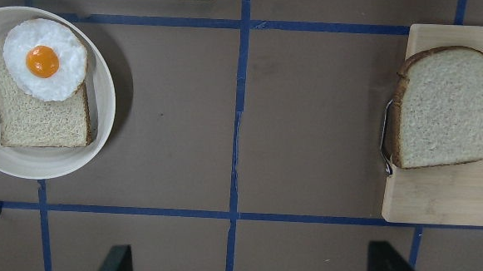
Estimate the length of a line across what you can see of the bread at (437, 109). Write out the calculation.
Real span ~ 13.2 cm
Edges: (437, 48), (437, 165)
Span in the image = 165 - 48 = 117 px
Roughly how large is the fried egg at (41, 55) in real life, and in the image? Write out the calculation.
Real span ~ 9.3 cm
Edges: (13, 27), (76, 90)
Span in the image = sqrt((76 - 13)**2 + (90 - 27)**2) = 89 px
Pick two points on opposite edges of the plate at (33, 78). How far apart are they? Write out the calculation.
Real span ~ 19.7 cm
Edges: (33, 7), (33, 178)
Span in the image = 178 - 7 = 171 px
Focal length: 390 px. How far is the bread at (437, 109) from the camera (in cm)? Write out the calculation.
Distance = focal length * real span / span in the image = 390 * 13.2 / 117 = 44.0 cm
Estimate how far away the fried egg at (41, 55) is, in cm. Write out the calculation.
Distance = focal length * real span / span in the image = 390 * 9.3 / 89 = 40.8 cm
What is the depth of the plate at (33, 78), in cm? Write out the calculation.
Distance = focal length * real span / span in the image = 390 * 19.7 / 171 = 44.9 cm
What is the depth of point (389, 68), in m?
0.445
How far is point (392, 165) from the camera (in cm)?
45.7
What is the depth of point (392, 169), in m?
0.461
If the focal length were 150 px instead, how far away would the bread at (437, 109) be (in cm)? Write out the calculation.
Distance = focal length * real span / span in the image = 150 * 13.2 / 117 = 16.9 cm
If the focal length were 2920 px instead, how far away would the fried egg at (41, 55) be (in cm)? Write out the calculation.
Distance = focal length * real span / span in the image = 2920 * 9.3 / 89 = 305.1 cm
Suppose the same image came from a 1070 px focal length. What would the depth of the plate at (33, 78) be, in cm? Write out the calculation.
Distance = focal length * real span / span in the image = 1070 * 19.7 / 171 = 123.3 cm
